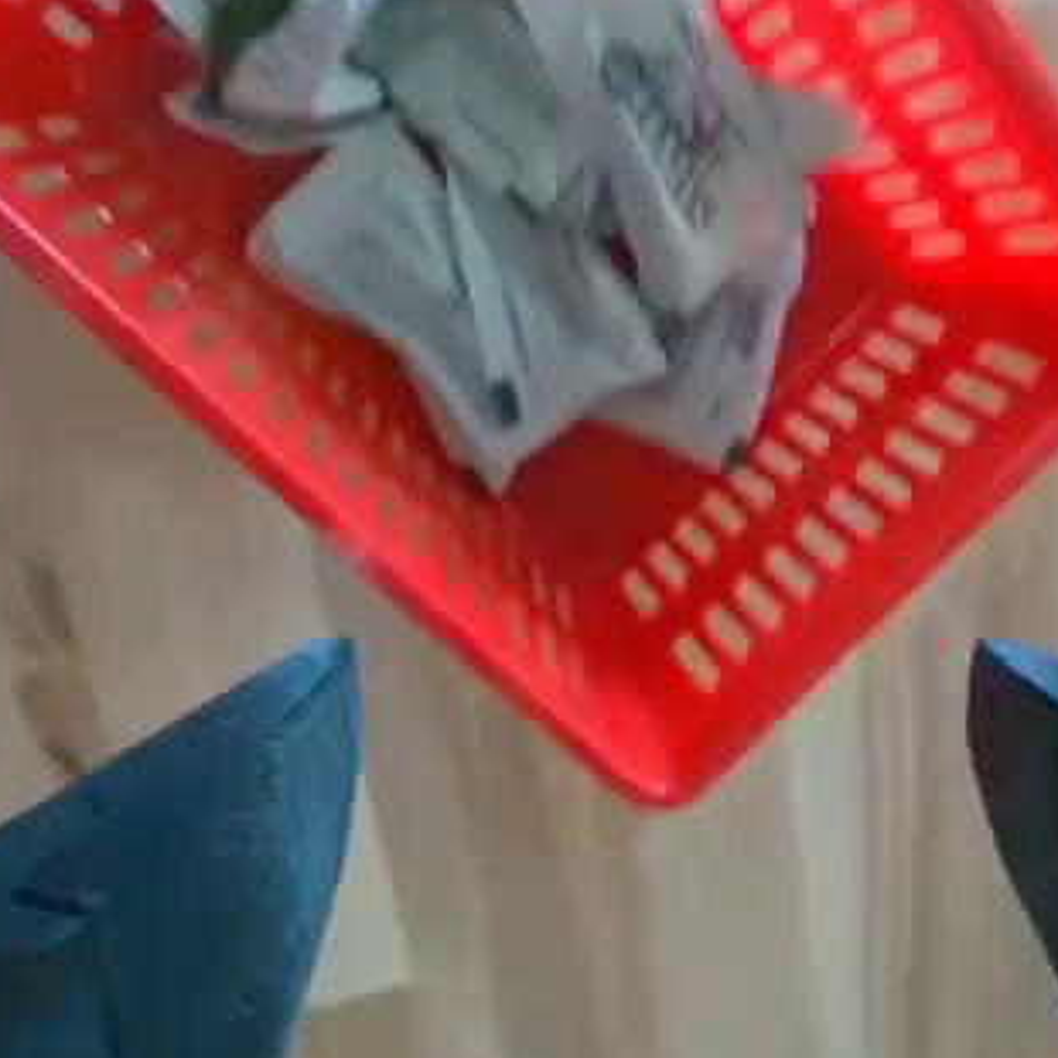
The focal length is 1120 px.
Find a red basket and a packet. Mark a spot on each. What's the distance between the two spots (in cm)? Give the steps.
Red basket: pixel (650, 592), depth ≈ 20.5 cm
Packet: pixel (660, 90), depth ≈ 16.6 cm
Offset across the image ≈ 7.9 cm
Depth offset = 20.5 - 16.6 = 3.9 cm
Straight-line distance = sqrt(offset across the image^2 + depth offset^2) = sqrt(7.9^2 + 3.9^2) = 8.8 cm
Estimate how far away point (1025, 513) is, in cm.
23.7
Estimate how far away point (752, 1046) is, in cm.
25.9
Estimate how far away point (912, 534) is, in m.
0.170
